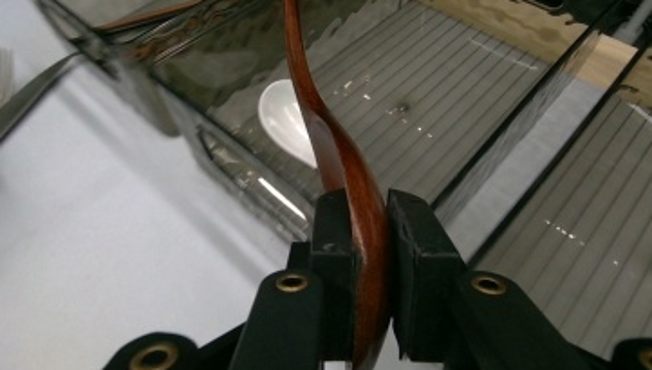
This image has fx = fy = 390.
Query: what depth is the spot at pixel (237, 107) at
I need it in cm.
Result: 27.2 cm
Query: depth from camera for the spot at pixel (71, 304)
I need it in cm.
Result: 20.9 cm
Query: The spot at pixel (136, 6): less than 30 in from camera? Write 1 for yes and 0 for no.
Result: 1
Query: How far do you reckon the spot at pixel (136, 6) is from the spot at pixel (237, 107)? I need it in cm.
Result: 17.0 cm
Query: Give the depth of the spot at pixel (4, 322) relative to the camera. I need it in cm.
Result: 20.5 cm
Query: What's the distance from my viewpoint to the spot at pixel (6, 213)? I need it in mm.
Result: 242 mm
